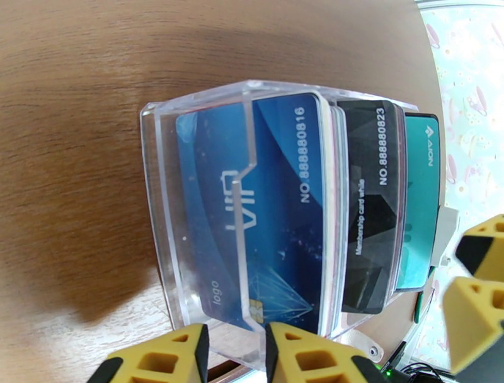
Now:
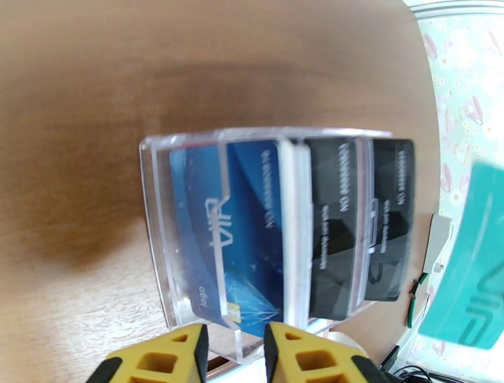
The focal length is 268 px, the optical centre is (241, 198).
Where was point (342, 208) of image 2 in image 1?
[382, 181]
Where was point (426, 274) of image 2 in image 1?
[433, 267]
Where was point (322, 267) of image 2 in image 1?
[358, 252]
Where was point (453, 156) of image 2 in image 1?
[458, 147]
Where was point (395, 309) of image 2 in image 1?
[403, 304]
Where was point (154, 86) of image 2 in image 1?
[153, 45]
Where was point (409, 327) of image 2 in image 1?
[416, 322]
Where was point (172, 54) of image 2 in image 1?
[175, 13]
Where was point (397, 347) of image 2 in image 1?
[404, 343]
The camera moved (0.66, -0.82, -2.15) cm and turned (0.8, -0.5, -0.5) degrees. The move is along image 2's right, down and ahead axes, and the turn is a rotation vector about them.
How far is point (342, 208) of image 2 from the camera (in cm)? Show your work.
Match in image 1: (382, 181)
Lens distortion: too large to triangulate
Depth ≈ 10.2 cm
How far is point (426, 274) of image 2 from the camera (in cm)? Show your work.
Match in image 1: (433, 267)
Lens distortion: too large to triangulate
Depth ≈ 42.3 cm
